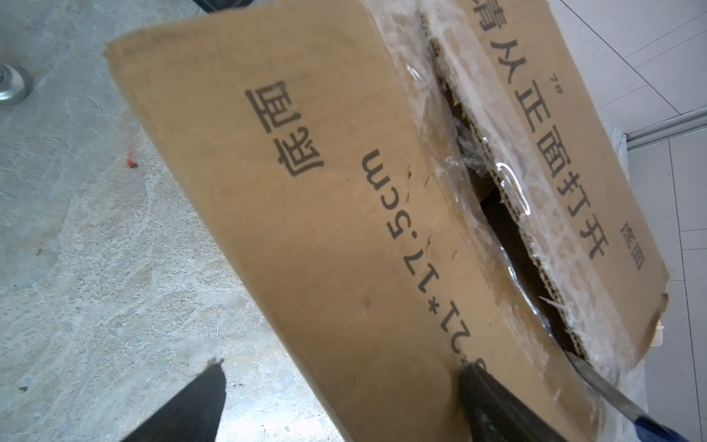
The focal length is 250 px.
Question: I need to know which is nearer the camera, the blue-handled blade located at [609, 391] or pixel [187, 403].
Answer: pixel [187, 403]

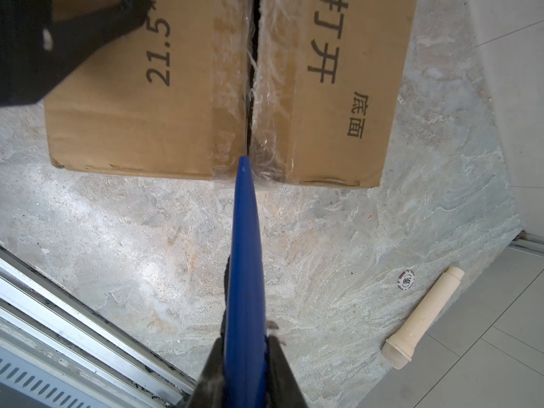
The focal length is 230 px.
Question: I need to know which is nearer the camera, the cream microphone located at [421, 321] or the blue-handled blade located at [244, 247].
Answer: the blue-handled blade

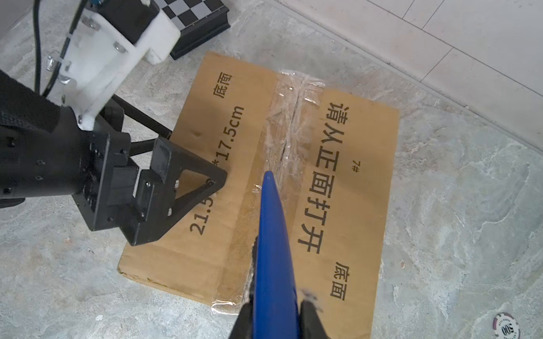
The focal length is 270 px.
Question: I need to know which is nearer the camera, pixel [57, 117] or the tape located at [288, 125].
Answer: pixel [57, 117]

